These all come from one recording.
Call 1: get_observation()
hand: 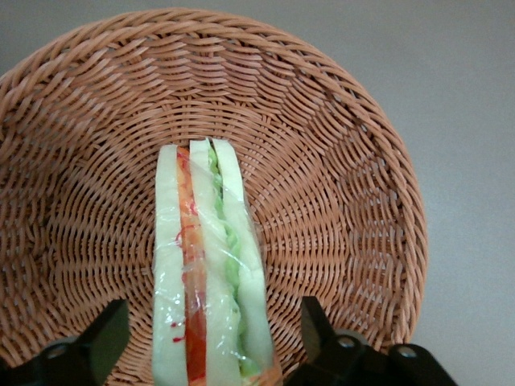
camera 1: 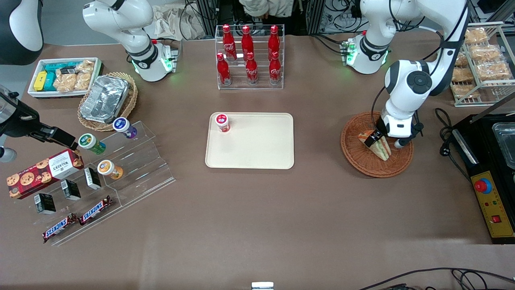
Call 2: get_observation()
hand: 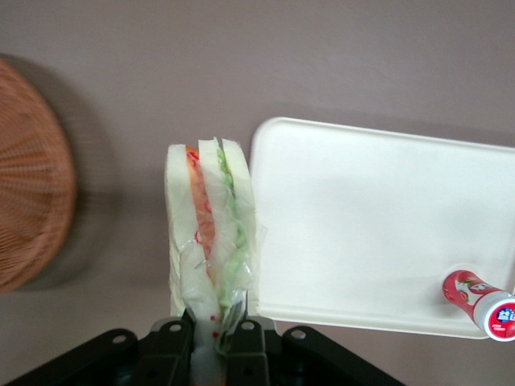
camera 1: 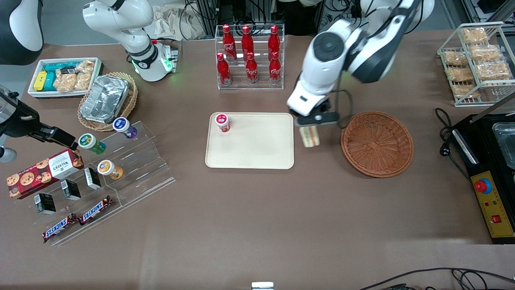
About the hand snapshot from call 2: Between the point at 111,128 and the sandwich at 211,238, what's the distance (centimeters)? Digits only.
29.9
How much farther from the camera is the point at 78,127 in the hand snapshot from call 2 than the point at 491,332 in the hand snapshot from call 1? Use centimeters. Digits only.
11.8
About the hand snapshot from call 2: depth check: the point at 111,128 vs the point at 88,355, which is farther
point at 111,128
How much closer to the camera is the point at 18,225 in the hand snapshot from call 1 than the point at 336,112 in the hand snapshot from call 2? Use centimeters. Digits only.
17.7
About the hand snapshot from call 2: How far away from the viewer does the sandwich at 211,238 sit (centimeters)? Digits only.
14.7
